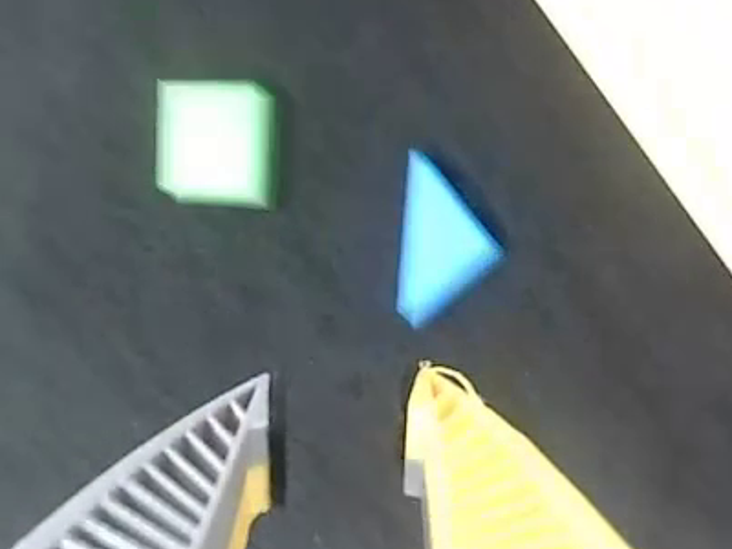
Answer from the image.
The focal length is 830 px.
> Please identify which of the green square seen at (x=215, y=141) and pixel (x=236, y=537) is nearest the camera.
pixel (x=236, y=537)
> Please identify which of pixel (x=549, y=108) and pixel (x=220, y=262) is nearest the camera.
pixel (x=549, y=108)
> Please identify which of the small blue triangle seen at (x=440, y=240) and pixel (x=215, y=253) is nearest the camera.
the small blue triangle seen at (x=440, y=240)
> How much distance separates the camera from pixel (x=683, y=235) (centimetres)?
22.5cm
